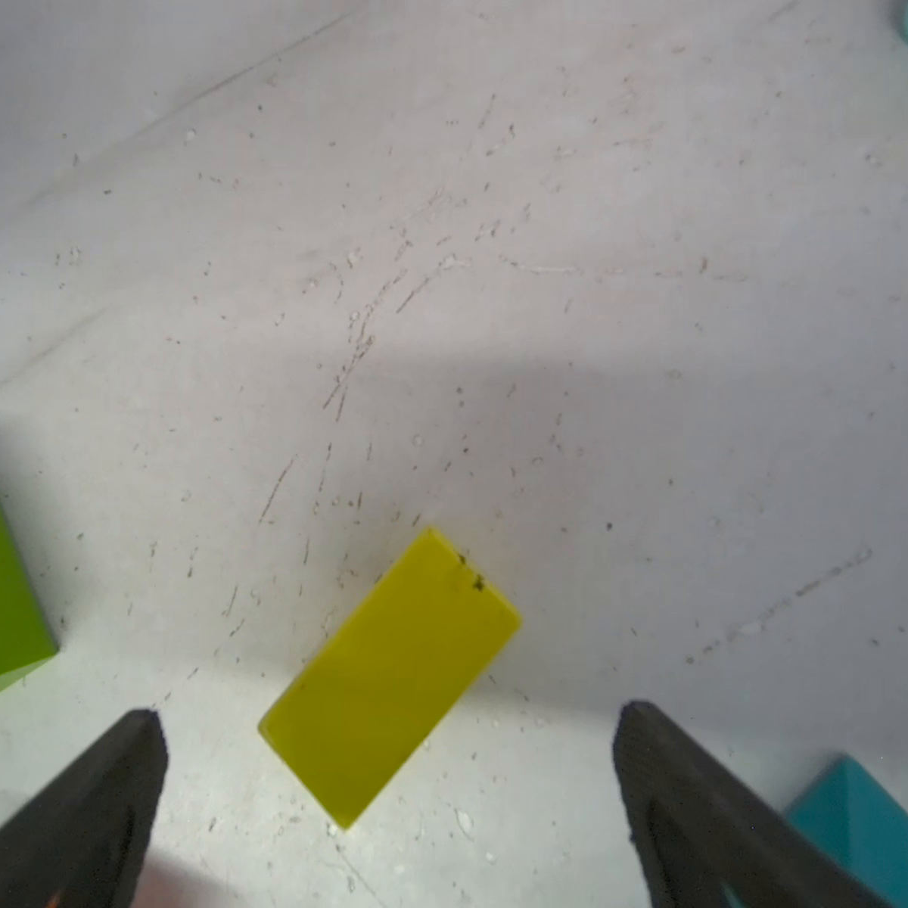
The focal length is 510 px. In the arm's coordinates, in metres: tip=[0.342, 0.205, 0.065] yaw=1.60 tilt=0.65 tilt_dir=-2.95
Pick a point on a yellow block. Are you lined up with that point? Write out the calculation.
Yellow block: at (390, 676)
Spot straight below the gripper: (398, 698)
Offset right in the picture ≈ -0.002 m
Offset up in the picture ≈ 0.005 m
Picture right, in the arm's axes = (cos(yaw), sin(yaw)) = (cos(1.60), sin(1.60)) = (-0.029, 1.000)
Picture up, in the arm's axes = (-sin(yaw), cos(yaw)) = (-1.000, -0.029)
Move = offset right × picture right + offset up × picture up = -0.002 × (-0.029, 1.000) + 0.005 × (-1.000, -0.029) = (-0.005, -0.002) m
Target = tip + move = (0.342, 0.205) + (-0.005, -0.002) = (0.337, 0.203) m
Distance to move = √((-0.005)² + (-0.002)²) = 0.005 m
Lined up (within 0.02 m)? 0.005 < 0.02, so yes
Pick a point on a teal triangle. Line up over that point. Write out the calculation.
Teal triangle: at (869, 833)
Spot straight below the gripper: (398, 698)
Offset right in the picture ≈ 0.105 m
Offset up in the picture ≈ -0.027 m
Picture right, in the arm's axes = (cos(yaw), sin(yaw)) = (cos(1.60), sin(1.60)) = (-0.029, 1.000)
Picture up, in the arm's axes = (-sin(yaw), cos(yaw)) = (-1.000, -0.029)
Move = offset right × picture right + offset up × picture up = 0.105 × (-0.029, 1.000) + (-0.027) × (-1.000, -0.029) = (0.024, 0.106) m
Target = tip + move = (0.342, 0.205) + (0.024, 0.106) = (0.366, 0.311) m
Distance to move = √(0.024² + 0.106²) = 0.109 m
Already lined up (within 0.02 m)? 0.109 ≥ 0.02, so no
